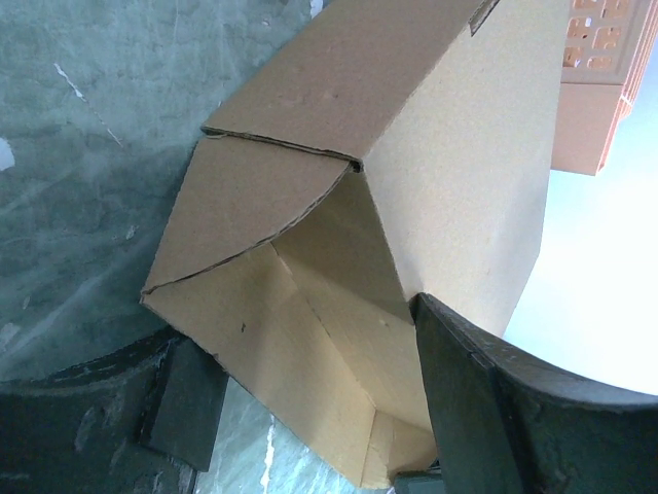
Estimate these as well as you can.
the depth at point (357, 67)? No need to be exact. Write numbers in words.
One hundred eighteen millimetres.
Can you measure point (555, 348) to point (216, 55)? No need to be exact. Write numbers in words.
Seven hundred seventy-four millimetres.
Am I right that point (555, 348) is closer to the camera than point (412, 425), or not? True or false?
False.
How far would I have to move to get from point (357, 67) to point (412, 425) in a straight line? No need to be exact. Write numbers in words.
Two hundred forty millimetres.
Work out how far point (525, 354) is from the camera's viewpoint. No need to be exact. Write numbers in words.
Eighty-nine millimetres.
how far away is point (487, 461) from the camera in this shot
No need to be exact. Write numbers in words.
Eighty-four millimetres.
